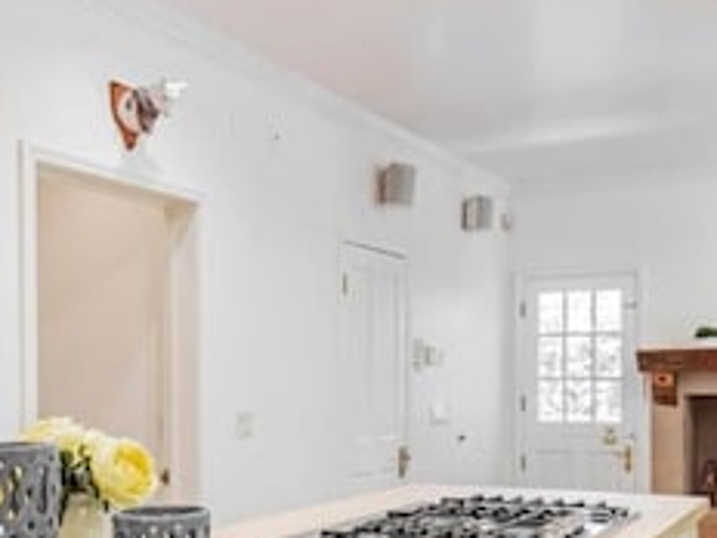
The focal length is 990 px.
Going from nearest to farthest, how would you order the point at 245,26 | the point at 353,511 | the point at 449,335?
the point at 353,511
the point at 245,26
the point at 449,335

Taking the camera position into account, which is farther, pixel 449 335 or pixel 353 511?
pixel 449 335

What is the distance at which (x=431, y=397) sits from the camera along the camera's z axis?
5667 mm

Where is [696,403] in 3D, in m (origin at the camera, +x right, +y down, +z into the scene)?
(2.19, 0.88, 6.29)

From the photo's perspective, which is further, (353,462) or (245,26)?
(353,462)

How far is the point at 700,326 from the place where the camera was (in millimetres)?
6237

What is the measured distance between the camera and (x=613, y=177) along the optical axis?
6.58 m

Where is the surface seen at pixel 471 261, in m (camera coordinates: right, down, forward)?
(0.73, -0.03, 6.37)

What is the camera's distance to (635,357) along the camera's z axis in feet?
20.7

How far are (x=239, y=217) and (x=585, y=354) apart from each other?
326 centimetres

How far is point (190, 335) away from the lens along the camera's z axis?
387 cm

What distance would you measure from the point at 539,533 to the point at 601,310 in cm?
475

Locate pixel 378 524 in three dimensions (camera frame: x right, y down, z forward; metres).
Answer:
(0.05, 0.59, 2.24)

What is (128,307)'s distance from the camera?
4.15 metres

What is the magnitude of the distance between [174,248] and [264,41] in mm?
895

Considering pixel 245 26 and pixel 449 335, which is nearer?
pixel 245 26

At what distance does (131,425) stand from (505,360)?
10.9 ft

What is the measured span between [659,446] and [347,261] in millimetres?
2551

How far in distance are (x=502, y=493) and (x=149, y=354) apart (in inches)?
68.1

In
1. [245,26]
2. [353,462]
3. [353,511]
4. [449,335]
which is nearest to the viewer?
[353,511]

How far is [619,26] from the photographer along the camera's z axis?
3902 millimetres

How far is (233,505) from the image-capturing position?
3.94 meters

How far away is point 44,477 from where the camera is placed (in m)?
1.14
